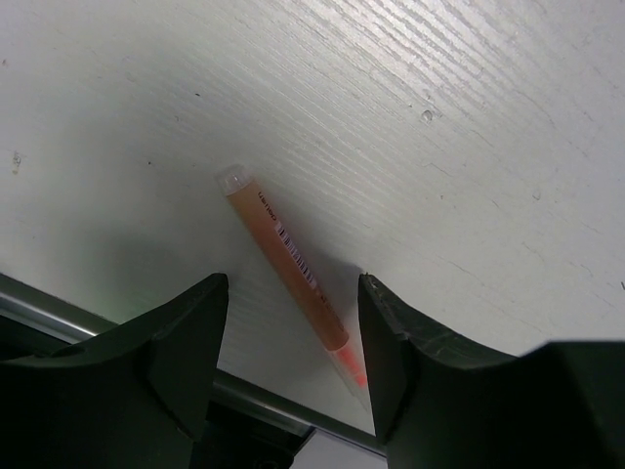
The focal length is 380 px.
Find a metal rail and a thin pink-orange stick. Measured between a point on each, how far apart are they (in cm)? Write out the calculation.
Metal rail: pixel (59, 308), depth: about 15.3 cm
Thin pink-orange stick: pixel (283, 259), depth: about 13.9 cm
Gap across the image: about 9.4 cm
Depth gap = 15.3 - 13.9 = 1.4 cm
Straight-line distance = sqrt(gap across the image^2 + depth gap^2) = sqrt(9.4^2 + 1.4^2) = 9.5 cm
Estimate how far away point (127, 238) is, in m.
0.142
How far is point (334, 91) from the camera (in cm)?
12.5
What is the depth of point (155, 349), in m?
0.080
